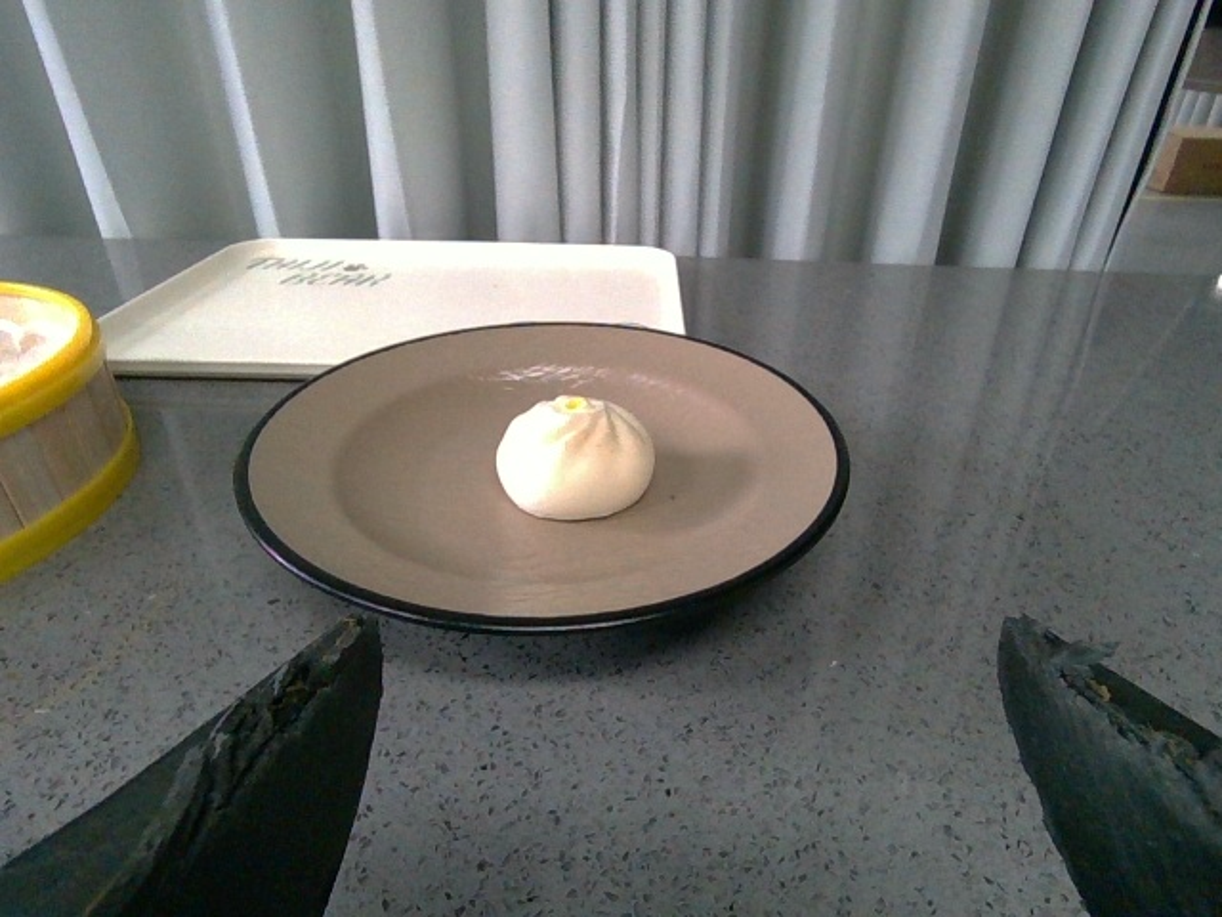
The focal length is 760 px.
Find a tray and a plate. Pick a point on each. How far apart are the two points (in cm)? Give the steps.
Tray: at (270, 306), depth ≈ 55.8 cm
Plate: at (367, 486), depth ≈ 29.2 cm
Difference across the image ≈ 20.2 cm
Depth difference = 55.8 - 29.2 = 26.6 cm
Distance = √(difference across the image² + depth difference²) = √(20.2² + 26.6²) = 33.4 cm
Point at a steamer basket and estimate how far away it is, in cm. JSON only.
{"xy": [69, 453], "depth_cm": 30.5}
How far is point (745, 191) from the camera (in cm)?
67.8
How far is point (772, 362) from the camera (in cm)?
47.9
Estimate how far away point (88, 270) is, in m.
0.64
